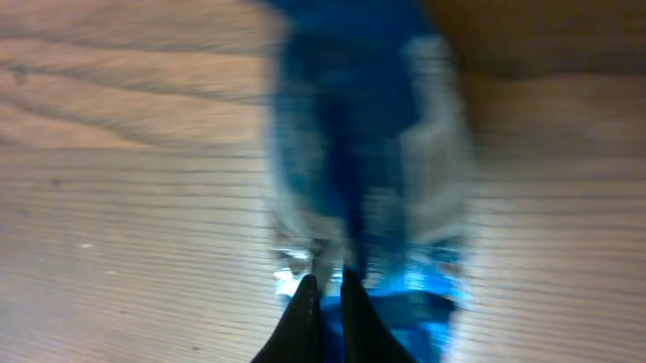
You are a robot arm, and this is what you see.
[INFO] the blue packet lateral position vs fingertips: Right 0.015 m
[INFO] the blue packet forward separation from the gripper tips along the gripper's pointing direction: 0.019 m
[INFO] the blue packet vertical displacement from TCP boresight, wrist camera: Up 0.023 m
